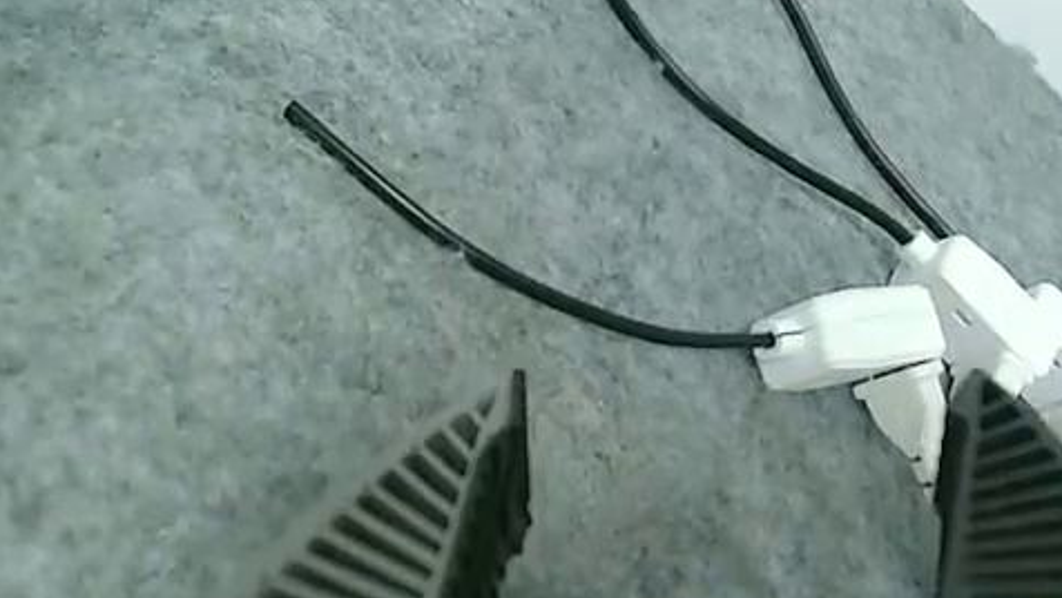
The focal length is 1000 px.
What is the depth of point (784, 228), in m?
0.304
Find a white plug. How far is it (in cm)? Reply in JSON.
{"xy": [840, 338], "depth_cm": 25.3}
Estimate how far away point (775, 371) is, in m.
0.261
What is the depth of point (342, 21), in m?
0.234
